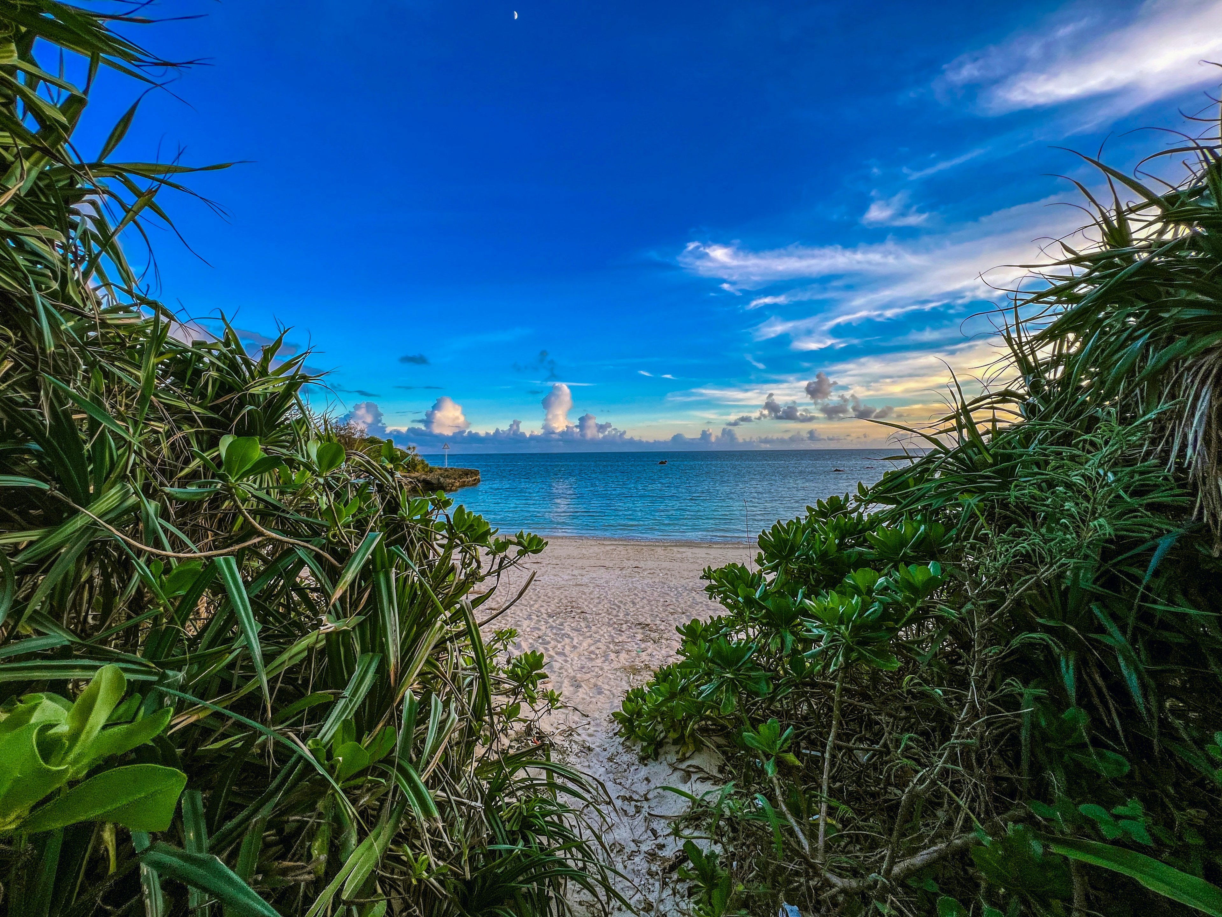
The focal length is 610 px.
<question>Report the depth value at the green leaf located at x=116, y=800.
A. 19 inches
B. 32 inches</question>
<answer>A. 19 inches</answer>
